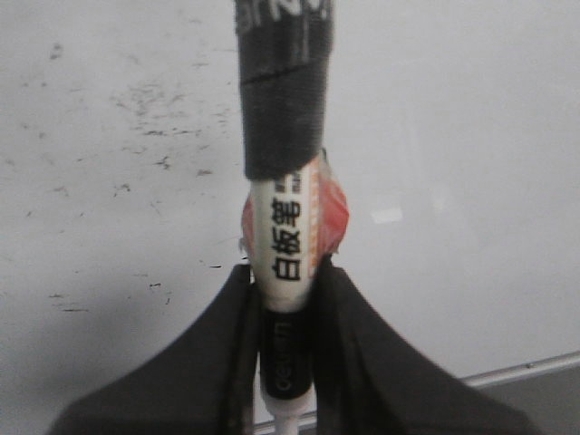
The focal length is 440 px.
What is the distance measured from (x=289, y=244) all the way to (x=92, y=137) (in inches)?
5.88

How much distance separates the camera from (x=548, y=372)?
365mm

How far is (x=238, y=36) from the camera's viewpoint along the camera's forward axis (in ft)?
0.251

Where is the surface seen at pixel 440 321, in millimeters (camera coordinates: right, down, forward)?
(105, 87, 313)

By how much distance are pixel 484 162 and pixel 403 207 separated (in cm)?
5.1

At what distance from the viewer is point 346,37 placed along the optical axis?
0.207 m

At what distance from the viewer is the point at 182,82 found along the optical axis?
0.669 ft

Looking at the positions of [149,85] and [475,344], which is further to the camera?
[475,344]

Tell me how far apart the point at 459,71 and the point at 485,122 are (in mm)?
35

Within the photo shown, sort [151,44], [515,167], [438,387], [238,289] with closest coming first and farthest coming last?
[438,387], [238,289], [151,44], [515,167]

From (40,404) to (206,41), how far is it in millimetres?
256

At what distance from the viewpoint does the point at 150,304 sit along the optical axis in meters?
0.262

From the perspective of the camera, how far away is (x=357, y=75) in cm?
21.6

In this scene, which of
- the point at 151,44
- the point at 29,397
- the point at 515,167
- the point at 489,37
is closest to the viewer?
the point at 151,44

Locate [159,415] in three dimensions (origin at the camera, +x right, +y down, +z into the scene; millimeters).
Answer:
(-16, 27, 56)

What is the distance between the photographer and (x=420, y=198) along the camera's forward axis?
0.258 m

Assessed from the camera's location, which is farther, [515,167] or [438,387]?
[515,167]

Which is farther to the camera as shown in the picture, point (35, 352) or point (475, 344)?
point (475, 344)

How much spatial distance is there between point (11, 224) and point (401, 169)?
0.668 ft

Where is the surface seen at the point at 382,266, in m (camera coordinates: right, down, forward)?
(0.058, 0.044, 0.279)

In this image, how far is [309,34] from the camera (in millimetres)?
74

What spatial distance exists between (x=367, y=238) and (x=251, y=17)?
20.7cm

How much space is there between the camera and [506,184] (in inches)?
10.37
